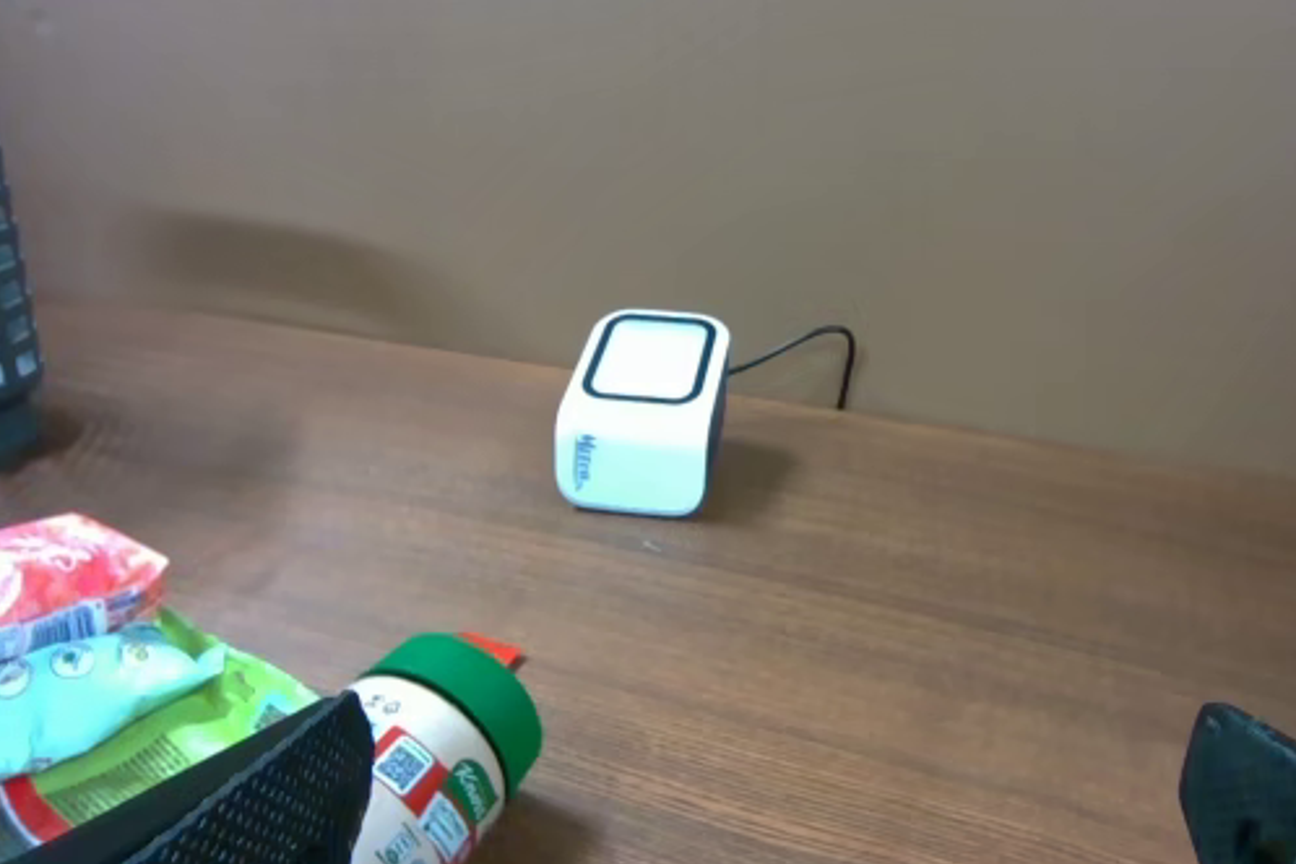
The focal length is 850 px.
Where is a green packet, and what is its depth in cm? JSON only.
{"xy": [14, 813], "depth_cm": 27.7}
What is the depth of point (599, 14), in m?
0.580
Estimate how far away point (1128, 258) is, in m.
0.553
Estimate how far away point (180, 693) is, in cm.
32.3
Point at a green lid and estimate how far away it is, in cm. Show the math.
Location: (435, 659)
Edges: (404, 644), (537, 753)
Span in the image = √((537 − 404)² + (753 − 644)²) = 172 px
Physical span ≈ 5.5 cm
Distance = focal length × physical span / span in the image = 850 × 5.5 / 172 = 27.2 cm
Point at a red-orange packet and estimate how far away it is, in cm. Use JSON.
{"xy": [53, 576], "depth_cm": 30.0}
